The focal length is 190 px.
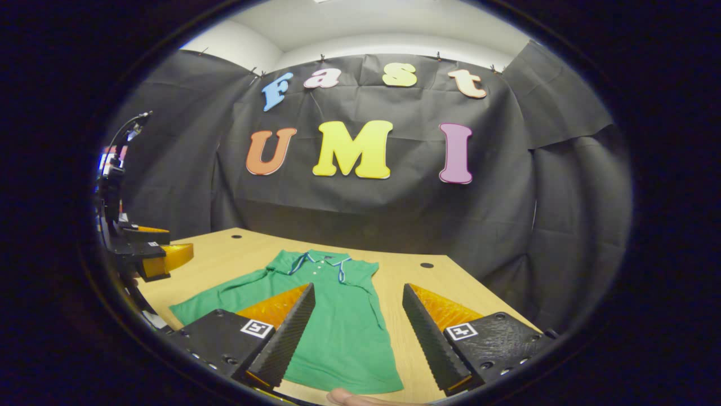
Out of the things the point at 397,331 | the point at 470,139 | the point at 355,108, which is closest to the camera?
the point at 397,331

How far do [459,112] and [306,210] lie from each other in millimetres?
933

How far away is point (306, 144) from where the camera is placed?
2.679ft

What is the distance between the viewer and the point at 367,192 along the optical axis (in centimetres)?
74.7

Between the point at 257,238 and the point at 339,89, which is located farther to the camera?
the point at 339,89

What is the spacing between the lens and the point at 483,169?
25.70 inches

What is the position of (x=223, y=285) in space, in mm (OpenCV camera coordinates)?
(-353, 222, 312)

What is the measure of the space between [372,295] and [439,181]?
1.823 ft

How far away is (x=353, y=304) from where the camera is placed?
362 mm

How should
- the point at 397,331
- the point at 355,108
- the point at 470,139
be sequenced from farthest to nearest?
the point at 355,108, the point at 470,139, the point at 397,331

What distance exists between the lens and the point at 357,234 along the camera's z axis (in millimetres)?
777

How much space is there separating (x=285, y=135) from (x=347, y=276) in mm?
846

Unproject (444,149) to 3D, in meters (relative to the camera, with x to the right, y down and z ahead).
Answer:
(0.361, -0.291, 0.691)

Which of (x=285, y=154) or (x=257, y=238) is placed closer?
(x=257, y=238)

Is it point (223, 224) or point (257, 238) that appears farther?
point (223, 224)

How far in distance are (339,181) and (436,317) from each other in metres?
0.732

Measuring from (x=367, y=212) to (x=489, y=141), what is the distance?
70.6 centimetres

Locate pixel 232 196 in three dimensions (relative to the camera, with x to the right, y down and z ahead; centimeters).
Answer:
(-73.6, -7.4, 83.1)

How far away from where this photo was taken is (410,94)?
2.472 ft

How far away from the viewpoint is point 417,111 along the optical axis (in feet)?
2.433

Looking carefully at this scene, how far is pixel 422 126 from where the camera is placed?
731mm

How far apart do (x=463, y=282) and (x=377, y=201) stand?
0.488 metres

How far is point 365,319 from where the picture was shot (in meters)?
0.310
